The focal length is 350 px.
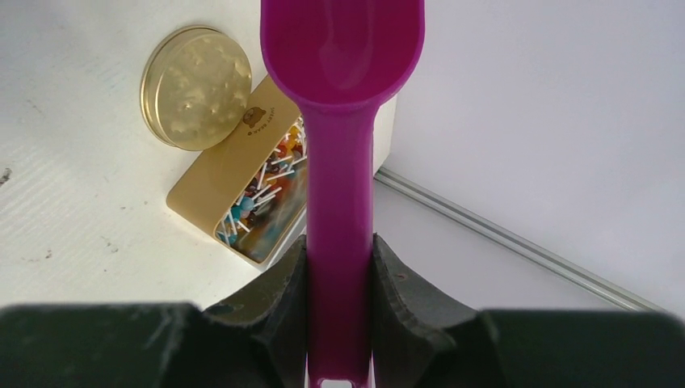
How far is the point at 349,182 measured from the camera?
115 millimetres

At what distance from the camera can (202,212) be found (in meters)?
0.255

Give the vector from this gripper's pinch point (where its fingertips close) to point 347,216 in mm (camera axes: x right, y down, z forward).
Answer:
(3, -12, -35)

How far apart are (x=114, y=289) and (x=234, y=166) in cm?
12.9

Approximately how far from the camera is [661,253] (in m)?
0.566

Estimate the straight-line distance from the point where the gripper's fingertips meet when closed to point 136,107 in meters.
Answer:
0.154

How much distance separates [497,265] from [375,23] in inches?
28.03

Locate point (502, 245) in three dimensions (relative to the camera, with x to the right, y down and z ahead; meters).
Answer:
(0.341, 0.103, 0.748)

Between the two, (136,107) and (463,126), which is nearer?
(136,107)

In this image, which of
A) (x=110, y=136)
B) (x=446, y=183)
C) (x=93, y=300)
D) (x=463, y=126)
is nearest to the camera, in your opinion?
(x=110, y=136)

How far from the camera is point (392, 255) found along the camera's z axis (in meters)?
0.117

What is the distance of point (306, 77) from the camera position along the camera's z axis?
0.117 metres

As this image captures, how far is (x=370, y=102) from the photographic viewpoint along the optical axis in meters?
0.114

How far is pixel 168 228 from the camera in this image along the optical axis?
28.1 cm

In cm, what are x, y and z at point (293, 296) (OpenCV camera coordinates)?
(-1.2, 2.4, 8.5)

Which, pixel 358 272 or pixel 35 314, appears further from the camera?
pixel 358 272

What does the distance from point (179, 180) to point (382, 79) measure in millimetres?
206

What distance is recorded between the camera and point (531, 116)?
51.3cm

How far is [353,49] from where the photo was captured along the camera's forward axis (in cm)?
11.8

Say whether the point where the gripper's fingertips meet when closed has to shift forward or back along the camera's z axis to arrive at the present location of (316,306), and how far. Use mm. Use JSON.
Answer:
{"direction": "back", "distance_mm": 36}

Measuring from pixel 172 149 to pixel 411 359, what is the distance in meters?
0.241

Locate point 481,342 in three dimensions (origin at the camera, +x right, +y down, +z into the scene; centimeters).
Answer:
(1.4, 1.5, 3.5)

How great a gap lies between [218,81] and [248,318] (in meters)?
0.213

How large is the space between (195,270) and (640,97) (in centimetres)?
54.3

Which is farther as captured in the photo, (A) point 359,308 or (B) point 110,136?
(B) point 110,136

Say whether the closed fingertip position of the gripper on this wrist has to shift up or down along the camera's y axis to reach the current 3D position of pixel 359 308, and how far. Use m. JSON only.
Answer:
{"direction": "down", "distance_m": 0.018}

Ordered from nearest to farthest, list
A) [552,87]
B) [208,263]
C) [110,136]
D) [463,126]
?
1. [110,136]
2. [208,263]
3. [552,87]
4. [463,126]
